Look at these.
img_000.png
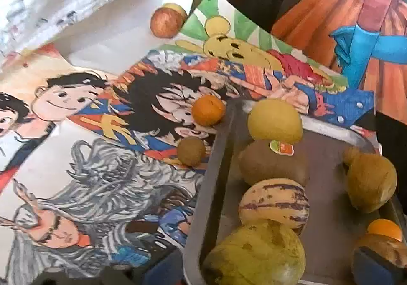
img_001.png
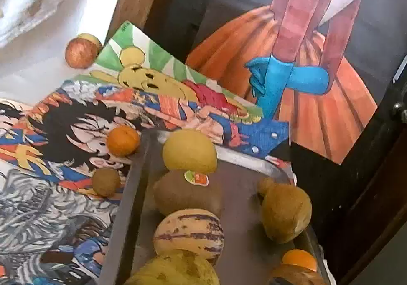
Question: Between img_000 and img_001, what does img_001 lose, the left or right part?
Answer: left

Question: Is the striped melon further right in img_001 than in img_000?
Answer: no

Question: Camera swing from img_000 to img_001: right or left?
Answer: right

